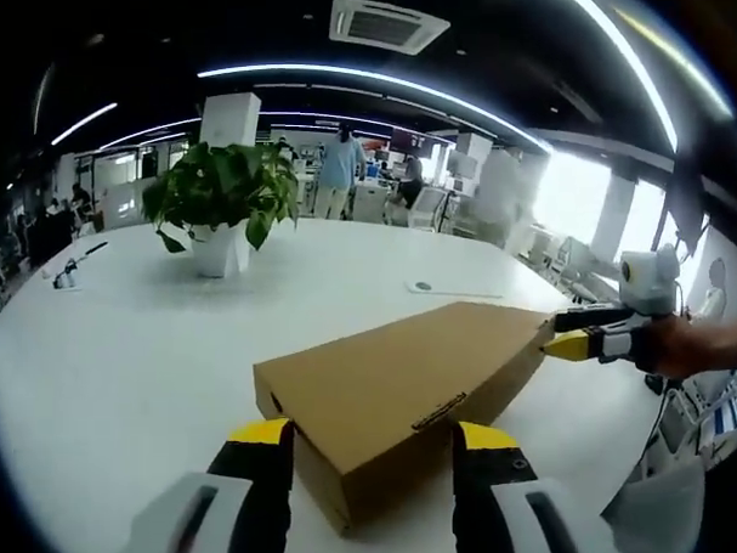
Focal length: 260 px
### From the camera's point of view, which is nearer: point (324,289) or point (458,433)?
point (458,433)

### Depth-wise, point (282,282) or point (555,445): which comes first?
point (555,445)

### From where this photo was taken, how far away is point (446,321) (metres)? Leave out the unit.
0.216

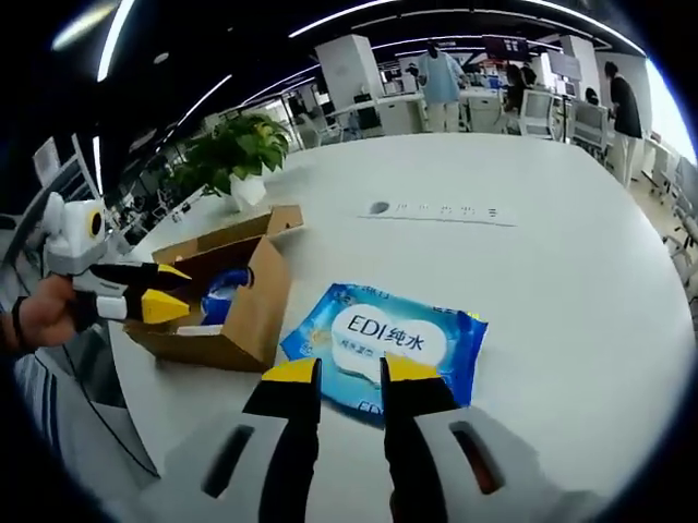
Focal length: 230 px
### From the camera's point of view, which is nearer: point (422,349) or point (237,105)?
point (422,349)

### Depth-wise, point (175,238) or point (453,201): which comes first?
point (453,201)

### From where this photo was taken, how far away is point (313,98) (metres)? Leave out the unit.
4.760

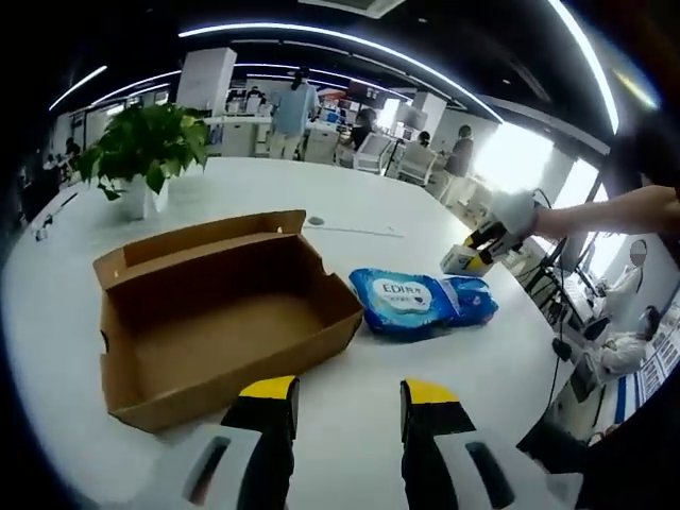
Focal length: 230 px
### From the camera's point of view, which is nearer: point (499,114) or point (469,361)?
point (469,361)

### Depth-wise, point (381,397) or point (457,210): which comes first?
point (381,397)

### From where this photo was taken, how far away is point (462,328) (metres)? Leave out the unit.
0.394

